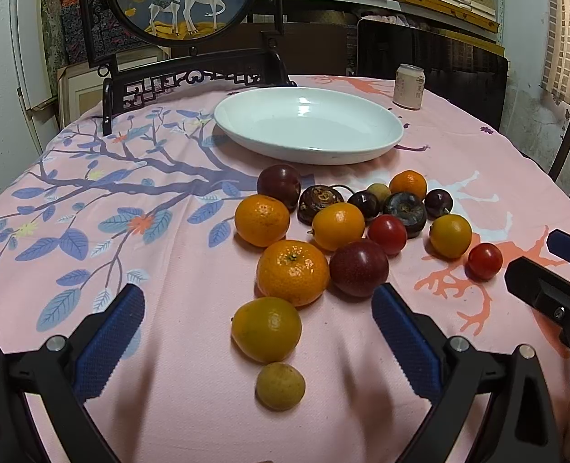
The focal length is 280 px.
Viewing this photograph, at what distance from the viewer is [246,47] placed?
3.413 feet

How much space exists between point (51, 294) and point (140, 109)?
422 mm

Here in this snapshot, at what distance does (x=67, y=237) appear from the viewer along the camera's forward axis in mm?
203

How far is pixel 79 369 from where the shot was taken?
0.182ft

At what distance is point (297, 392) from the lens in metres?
0.119

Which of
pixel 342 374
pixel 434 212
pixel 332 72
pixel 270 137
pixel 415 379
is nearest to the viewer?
pixel 415 379

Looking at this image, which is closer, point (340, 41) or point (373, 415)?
point (373, 415)

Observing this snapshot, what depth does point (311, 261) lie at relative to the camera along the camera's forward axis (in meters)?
0.166

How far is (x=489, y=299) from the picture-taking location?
0.171 meters

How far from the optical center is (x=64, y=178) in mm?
281

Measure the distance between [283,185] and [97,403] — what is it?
0.210m

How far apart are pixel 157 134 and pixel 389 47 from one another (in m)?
1.128

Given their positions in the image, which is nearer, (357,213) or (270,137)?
(357,213)

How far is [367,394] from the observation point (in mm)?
131

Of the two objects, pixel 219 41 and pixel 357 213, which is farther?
pixel 219 41

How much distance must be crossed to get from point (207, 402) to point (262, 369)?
0.036m

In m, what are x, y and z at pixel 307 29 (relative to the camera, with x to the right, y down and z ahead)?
(0.124, -0.892, 1.004)

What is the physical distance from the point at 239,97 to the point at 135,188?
22.6cm

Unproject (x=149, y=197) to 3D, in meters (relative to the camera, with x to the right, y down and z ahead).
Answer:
(-0.135, -0.033, 0.254)

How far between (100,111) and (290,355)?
1.961 ft

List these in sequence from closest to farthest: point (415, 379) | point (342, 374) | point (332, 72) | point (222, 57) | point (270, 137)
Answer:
point (415, 379) < point (342, 374) < point (270, 137) < point (222, 57) < point (332, 72)

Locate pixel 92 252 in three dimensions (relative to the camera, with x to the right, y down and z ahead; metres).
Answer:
(-0.160, 0.021, 0.194)

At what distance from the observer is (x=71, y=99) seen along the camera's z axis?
95.2 centimetres
